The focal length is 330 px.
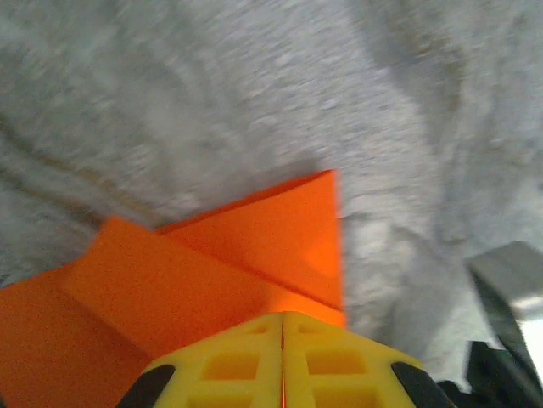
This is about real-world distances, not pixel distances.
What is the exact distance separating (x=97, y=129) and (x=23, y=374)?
0.05 metres

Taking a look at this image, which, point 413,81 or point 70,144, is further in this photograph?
point 413,81

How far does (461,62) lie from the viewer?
0.16 m

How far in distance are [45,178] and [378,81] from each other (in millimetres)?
109

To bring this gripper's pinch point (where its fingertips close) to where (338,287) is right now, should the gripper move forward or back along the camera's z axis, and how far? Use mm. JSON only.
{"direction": "forward", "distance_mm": 33}

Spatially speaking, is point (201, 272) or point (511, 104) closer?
point (201, 272)

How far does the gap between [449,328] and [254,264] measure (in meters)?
0.17

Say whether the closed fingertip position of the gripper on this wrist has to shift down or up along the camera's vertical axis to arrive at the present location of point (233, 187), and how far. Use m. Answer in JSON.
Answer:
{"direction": "up", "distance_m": 0.040}

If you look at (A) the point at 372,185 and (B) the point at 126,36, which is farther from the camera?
(A) the point at 372,185

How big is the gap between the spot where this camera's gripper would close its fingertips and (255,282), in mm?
15

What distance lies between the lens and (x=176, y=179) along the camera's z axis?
8.2 cm

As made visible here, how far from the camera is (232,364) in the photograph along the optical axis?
72mm

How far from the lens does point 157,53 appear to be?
0.07 metres

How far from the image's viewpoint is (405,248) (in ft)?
0.51

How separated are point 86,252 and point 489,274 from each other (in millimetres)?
130

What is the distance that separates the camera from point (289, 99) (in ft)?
0.33

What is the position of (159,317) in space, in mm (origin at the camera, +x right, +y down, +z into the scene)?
(-30, 29, 84)

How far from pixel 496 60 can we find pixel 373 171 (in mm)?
118

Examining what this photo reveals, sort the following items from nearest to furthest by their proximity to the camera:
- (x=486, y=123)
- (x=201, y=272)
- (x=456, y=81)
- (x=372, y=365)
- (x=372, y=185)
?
(x=372, y=365) < (x=201, y=272) < (x=372, y=185) < (x=456, y=81) < (x=486, y=123)

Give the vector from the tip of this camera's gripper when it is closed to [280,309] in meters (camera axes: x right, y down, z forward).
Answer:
(0.000, -0.002, 0.012)

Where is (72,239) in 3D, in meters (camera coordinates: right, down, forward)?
(-0.043, 0.007, 0.070)

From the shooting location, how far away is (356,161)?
12.3 centimetres

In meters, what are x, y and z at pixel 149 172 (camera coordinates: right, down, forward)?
(-0.029, -0.008, 0.078)

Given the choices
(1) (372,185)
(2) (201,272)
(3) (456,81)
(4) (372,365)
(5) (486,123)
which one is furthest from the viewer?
(5) (486,123)

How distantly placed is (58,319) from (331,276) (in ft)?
0.28

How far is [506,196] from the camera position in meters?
0.23

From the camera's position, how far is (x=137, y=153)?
0.07m
